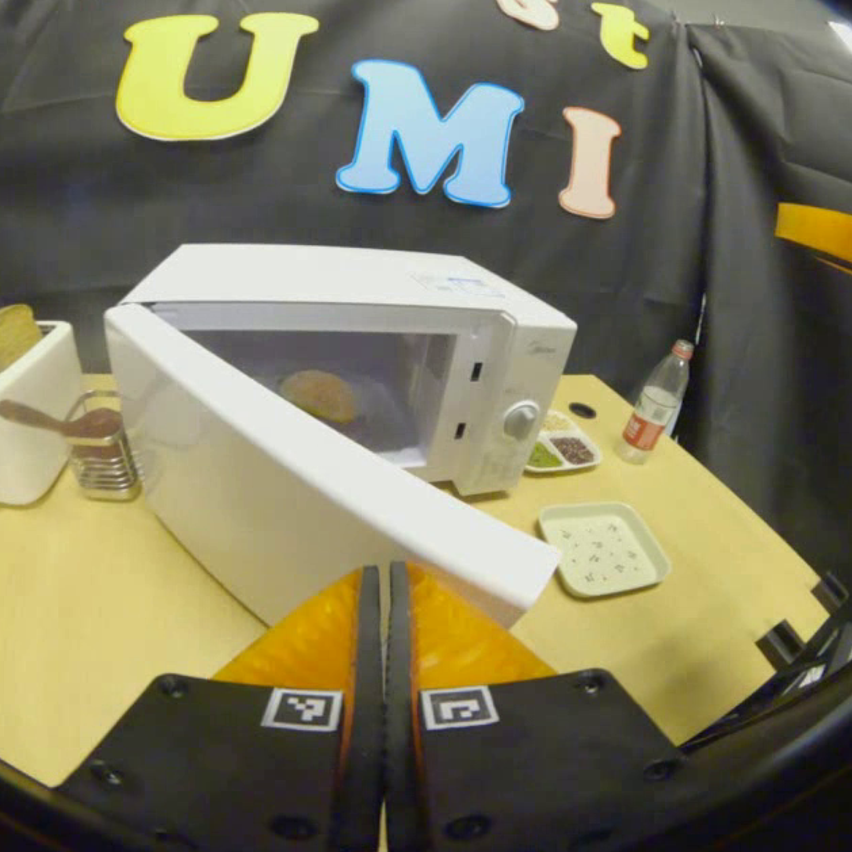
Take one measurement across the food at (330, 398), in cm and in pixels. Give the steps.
Physical size ≈ 10.6 cm
Edges: (288, 377), (357, 412)
Size in pixels = √((357 − 288)² + (412 − 377)²) = 77 px
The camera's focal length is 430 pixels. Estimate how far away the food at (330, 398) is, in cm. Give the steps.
Depth = focal length × physical size / size in pixels = 430 × 10.6 / 77 = 59.2 cm
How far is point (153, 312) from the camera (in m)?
0.33
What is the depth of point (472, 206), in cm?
78.4
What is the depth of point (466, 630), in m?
0.10
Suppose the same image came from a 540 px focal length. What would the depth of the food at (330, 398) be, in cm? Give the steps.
Depth = focal length × physical size / size in pixels = 540 × 10.6 / 77 = 74.3 cm
